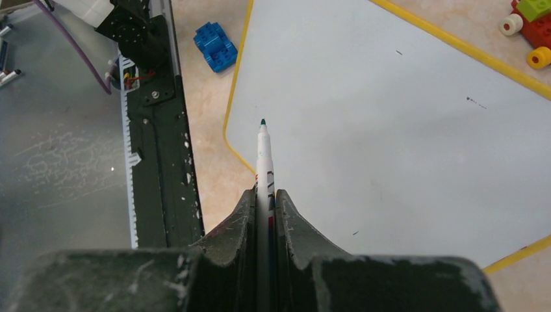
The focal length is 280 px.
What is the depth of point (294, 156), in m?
0.360
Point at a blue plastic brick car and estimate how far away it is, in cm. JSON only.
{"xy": [217, 48], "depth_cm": 50.7}
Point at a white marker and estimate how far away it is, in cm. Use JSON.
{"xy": [264, 162], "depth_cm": 15.1}
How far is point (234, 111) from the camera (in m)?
0.408
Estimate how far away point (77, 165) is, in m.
0.539
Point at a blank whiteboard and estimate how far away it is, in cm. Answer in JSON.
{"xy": [410, 133], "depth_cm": 24.8}
